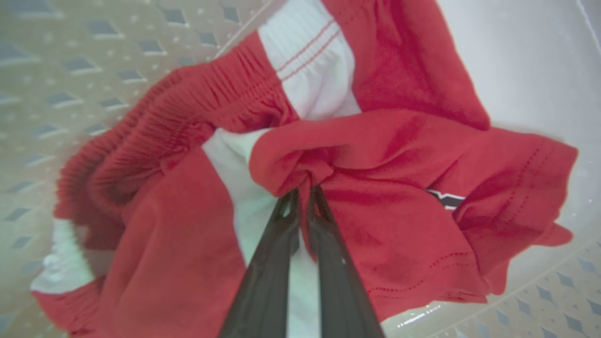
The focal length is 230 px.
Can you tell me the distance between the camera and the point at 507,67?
117 mm

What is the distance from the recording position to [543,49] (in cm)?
10.9

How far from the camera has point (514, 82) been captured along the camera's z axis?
119mm

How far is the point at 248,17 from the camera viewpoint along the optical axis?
0.347 feet

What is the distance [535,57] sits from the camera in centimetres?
11.2
